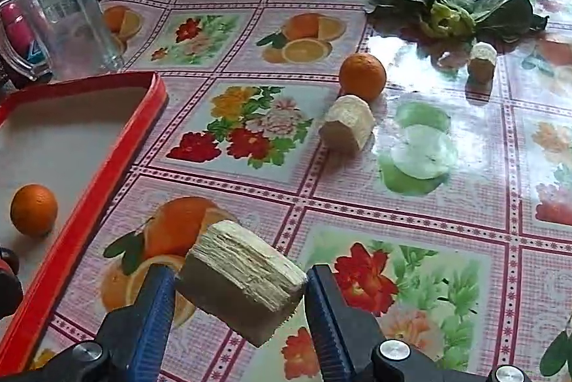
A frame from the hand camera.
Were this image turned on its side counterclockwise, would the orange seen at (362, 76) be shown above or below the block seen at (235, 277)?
above
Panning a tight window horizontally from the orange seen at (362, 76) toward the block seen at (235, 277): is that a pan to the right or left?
left
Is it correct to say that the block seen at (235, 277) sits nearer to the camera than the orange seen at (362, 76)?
yes
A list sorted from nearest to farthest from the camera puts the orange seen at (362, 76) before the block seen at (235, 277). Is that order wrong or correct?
wrong
